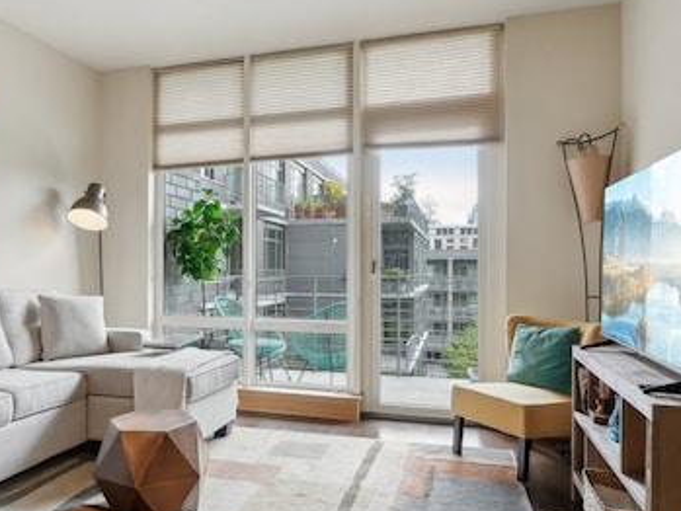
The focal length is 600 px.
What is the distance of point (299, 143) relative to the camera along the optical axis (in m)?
4.58

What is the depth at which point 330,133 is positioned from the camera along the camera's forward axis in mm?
4516

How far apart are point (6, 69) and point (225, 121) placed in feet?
5.33

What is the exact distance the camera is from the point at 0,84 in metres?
3.77

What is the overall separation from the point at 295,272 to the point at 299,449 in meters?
1.56

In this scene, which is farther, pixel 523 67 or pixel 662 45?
pixel 523 67

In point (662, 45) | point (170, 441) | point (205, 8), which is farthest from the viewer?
point (205, 8)

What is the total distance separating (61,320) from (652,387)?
3190 mm

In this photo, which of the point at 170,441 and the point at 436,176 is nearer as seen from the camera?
the point at 170,441

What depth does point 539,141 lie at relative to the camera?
4129 mm

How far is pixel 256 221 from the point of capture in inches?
187

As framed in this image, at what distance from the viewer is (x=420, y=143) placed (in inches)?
172

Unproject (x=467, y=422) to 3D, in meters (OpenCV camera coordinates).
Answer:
(0.84, 1.14, 4.23)

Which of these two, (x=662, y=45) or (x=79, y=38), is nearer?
(x=662, y=45)

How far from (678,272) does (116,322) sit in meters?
4.06

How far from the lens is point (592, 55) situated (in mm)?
4075

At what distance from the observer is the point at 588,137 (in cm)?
404

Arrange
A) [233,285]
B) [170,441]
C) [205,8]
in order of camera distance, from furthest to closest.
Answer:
[233,285] > [205,8] > [170,441]

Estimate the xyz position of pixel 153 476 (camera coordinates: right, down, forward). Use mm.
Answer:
(-753, 885, 2297)

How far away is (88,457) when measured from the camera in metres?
3.15

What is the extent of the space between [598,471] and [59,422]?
8.29 ft

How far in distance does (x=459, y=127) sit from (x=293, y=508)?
2.81 m

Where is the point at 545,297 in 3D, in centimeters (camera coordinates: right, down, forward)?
(129, 27, 408)
